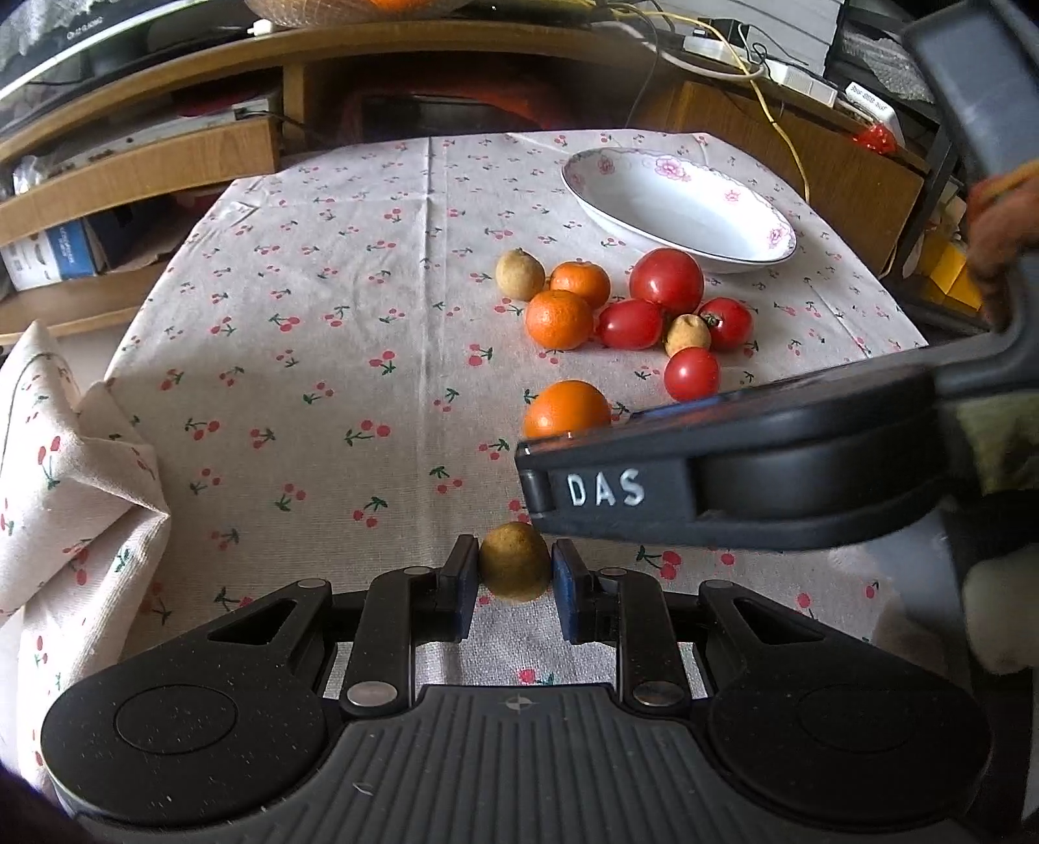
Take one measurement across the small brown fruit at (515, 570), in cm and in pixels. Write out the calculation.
Real span ≈ 2.5 cm
Edges: (513, 521), (517, 602)
Span in pixels = sqrt((517 - 513)^2 + (602 - 521)^2) = 81 px
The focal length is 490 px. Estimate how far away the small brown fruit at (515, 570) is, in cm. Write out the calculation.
Distance from the camera = focal length * real span / span in pixels = 490 * 2.5 / 81 = 15.1 cm
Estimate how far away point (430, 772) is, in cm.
4.6
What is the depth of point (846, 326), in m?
0.29
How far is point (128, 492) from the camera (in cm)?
10.5
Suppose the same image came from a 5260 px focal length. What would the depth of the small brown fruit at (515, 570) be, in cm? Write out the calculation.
Distance from the camera = focal length * real span / span in pixels = 5260 * 2.5 / 81 = 162.3 cm
